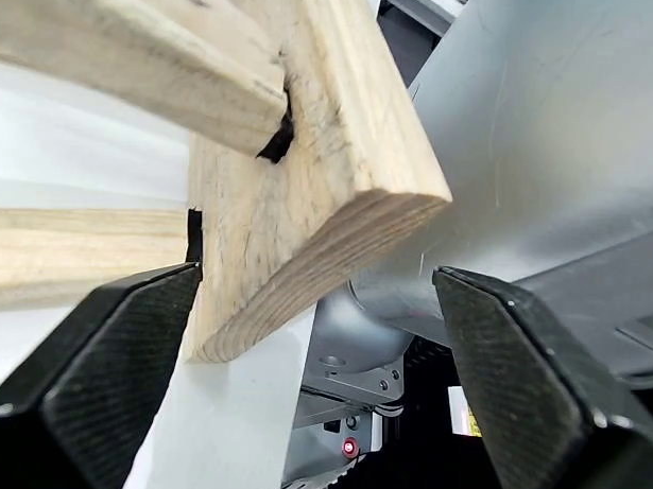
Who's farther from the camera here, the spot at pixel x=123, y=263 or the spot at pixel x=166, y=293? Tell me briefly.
The spot at pixel x=123, y=263 is further.

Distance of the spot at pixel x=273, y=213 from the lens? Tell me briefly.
Depth: 8.2 cm.

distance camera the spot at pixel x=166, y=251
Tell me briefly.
The spot at pixel x=166, y=251 sits about 15.1 cm away.

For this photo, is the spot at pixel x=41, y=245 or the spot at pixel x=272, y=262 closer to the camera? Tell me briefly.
The spot at pixel x=272, y=262.

